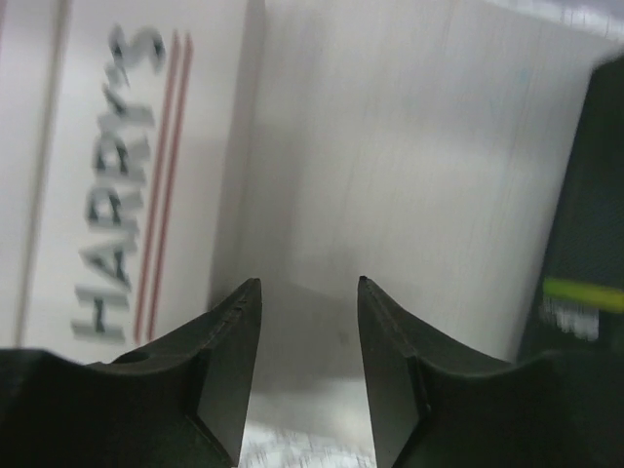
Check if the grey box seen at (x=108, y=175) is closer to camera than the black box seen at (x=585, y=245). yep
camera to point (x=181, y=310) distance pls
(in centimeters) The camera is 11.9 centimeters from point (x=181, y=310).
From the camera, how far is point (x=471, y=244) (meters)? 0.162 meters from the camera.
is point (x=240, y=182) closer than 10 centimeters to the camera nope
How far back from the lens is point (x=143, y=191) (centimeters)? Around 11.8 centimeters.
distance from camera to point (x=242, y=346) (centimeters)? Somewhere near 10.5 centimeters.
